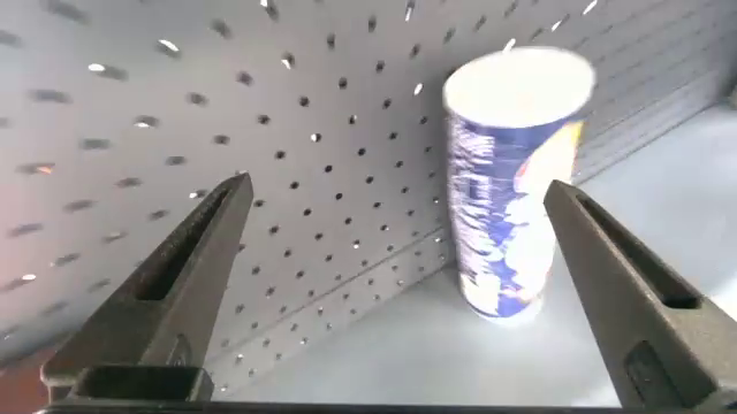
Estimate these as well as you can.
The distance between the camera and the spot at pixel 491,76 comes out to 22.1 cm.
The distance between the camera and the spot at pixel 364,198 comes out to 27.5 cm.
Along the camera's viewing axis, the spot at pixel 249,315 is 28.0 cm out.
Looking through the camera, the spot at pixel 256,261 is about 25.7 cm away.
Judging by eye, the spot at pixel 249,102 is 19.4 cm from the camera.
The camera sees the spot at pixel 395,250 at a depth of 32.1 cm.
The spot at pixel 498,376 sits 28.7 cm from the camera.
